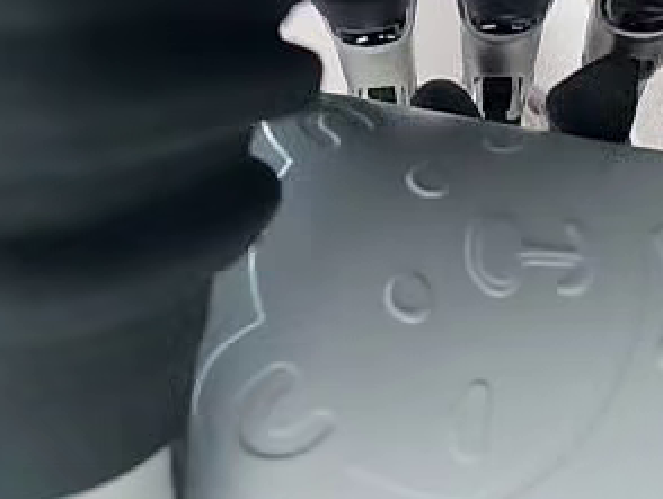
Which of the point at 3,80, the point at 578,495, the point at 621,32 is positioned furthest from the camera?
the point at 621,32

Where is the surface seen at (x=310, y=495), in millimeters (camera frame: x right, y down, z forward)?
(-2, 30, 87)

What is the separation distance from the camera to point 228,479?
0.09 meters

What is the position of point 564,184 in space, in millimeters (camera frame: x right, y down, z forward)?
(33, -9, 99)

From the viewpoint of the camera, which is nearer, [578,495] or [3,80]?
[3,80]

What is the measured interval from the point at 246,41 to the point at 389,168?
0.04 m

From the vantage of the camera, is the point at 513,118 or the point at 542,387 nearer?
the point at 542,387

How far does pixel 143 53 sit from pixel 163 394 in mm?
33

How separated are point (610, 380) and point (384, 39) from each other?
0.07 meters

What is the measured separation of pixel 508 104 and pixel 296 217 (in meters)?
0.09

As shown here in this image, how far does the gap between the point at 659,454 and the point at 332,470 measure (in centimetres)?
4.1

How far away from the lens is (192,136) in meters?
0.06

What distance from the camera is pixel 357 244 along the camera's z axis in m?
0.09

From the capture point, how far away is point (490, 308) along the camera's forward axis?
0.09 metres

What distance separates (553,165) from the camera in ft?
0.33

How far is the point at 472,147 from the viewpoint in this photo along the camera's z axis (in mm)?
103

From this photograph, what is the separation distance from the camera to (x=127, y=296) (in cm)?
6.1

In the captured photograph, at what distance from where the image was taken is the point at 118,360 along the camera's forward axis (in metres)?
0.07

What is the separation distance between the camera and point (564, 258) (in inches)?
3.68

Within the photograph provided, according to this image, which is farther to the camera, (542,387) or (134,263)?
(542,387)

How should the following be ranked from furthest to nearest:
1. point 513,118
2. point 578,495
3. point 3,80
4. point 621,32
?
point 513,118 → point 621,32 → point 578,495 → point 3,80

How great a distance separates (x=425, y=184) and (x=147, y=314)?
0.05 m

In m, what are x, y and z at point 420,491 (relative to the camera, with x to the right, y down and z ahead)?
(0.011, 0.030, 0.086)
